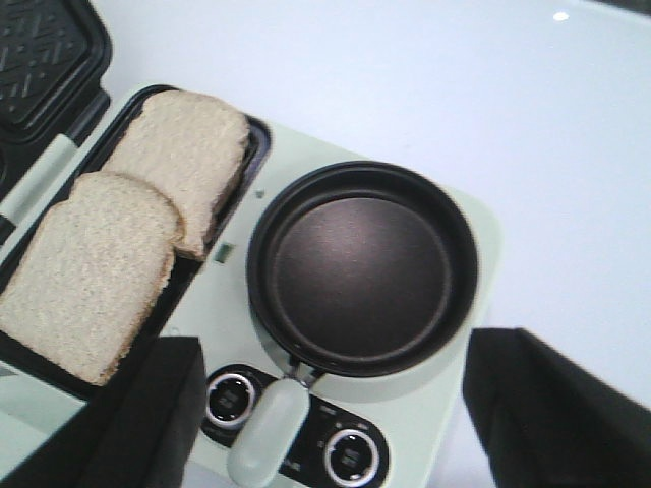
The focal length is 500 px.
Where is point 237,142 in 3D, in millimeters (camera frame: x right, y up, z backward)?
(-67, 71, -395)

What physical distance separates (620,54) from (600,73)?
38mm

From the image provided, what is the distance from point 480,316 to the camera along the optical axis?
354 millimetres

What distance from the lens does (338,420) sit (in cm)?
32.0

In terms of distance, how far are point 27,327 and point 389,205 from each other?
10.66 inches

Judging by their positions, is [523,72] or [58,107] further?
[523,72]

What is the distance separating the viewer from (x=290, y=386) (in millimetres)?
304

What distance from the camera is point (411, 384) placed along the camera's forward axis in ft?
1.091

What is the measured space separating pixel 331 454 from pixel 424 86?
367 millimetres

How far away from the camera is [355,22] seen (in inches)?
21.67

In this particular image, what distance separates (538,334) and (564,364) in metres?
0.351

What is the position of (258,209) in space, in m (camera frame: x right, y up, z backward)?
(-0.050, 0.017, -0.389)

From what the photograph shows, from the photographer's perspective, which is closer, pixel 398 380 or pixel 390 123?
pixel 398 380

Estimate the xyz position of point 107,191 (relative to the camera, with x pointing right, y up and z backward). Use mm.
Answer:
(-155, 29, -361)

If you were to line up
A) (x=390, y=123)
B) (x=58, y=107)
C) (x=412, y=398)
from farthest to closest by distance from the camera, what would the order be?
1. (x=390, y=123)
2. (x=58, y=107)
3. (x=412, y=398)

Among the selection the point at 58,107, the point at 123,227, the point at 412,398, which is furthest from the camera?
the point at 58,107

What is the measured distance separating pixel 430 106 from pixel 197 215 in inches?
10.47

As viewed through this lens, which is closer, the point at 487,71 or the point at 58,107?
the point at 58,107

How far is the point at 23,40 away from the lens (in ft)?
1.190

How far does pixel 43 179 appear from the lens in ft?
1.302

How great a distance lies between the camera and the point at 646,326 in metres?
0.409

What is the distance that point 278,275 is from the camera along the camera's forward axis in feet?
1.204

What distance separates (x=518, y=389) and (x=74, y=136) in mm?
418
